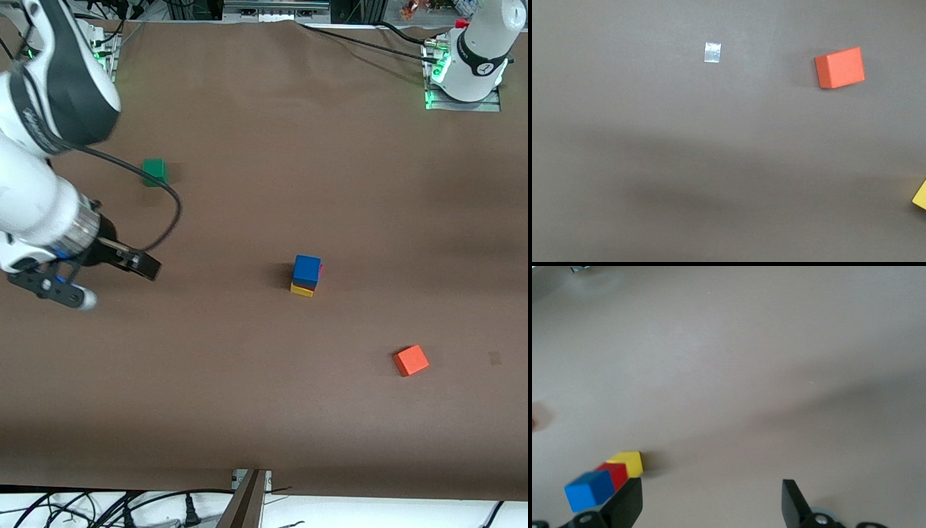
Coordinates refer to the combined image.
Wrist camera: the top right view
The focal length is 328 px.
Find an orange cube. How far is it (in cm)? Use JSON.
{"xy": [840, 68], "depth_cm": 47.4}
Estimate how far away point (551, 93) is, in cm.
53.1
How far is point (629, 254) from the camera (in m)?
0.584
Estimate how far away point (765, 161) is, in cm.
54.9
